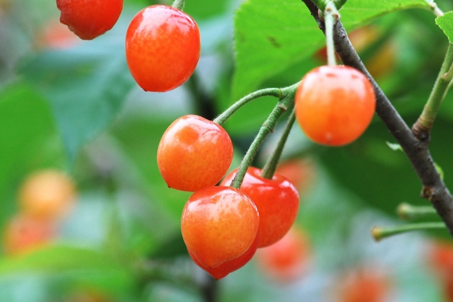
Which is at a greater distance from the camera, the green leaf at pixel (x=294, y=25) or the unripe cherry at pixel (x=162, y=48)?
the green leaf
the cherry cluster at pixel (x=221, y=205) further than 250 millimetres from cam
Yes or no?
no
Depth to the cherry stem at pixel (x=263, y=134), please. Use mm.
198 millimetres
